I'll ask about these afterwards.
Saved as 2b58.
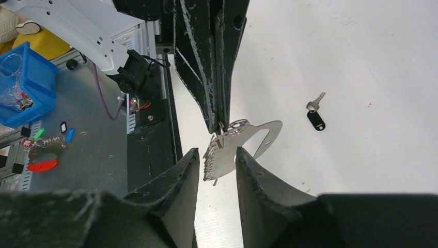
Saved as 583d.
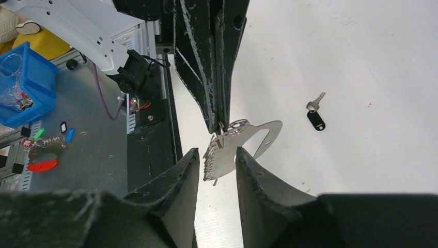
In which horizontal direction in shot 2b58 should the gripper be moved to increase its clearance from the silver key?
Left.

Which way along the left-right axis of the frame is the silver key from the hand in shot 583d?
Right.

